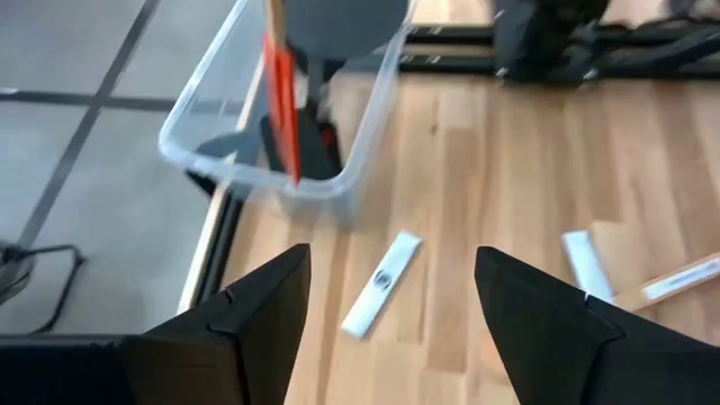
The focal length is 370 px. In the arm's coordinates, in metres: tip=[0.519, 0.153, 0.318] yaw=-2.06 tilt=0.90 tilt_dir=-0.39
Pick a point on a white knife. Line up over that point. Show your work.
White knife: at (383, 280)
Where the gripper would land: (411, 378)
Error right in the picture ≈ -0.023 m
Error up in the picture ≈ 0.095 m
Picture right, in the arm's axes = (cos(yaw), sin(yaw)) = (cos(-2.06), sin(-2.06)) = (-0.470, -0.883)
Picture up, in the arm's axes = (-sin(yaw), cos(yaw)) = (0.883, -0.470)
Move = error right · picture right + error up · picture up = -0.023 · (-0.470, -0.883) + 0.095 · (0.883, -0.470) = (0.095, -0.024) m
Goal = tip + move = (0.519, 0.153) + (0.095, -0.024) = (0.614, 0.129) m
Length of the move = √(0.095² + (-0.024)²) = 0.098 m
Lined up to begin with (within 0.02 m)? 0.098 ≥ 0.02, so no
